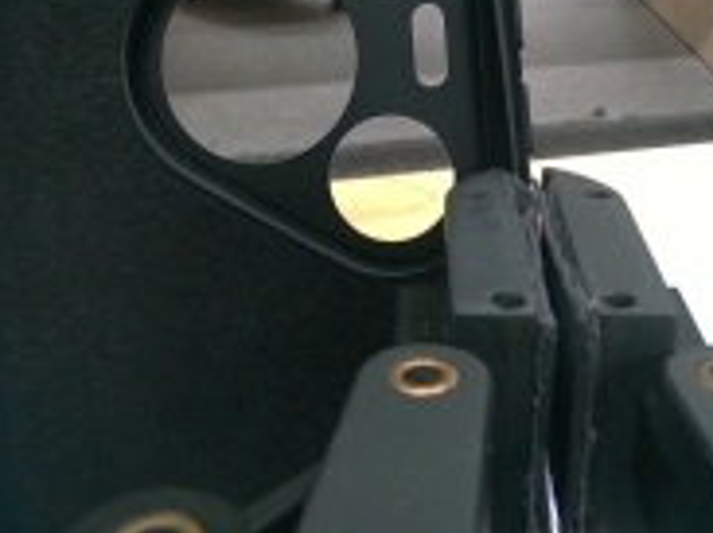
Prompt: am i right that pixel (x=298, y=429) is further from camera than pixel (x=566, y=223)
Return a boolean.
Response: True

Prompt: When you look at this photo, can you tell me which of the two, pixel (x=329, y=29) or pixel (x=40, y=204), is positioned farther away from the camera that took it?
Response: Pixel (x=329, y=29)

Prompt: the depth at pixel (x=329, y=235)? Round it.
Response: 16cm

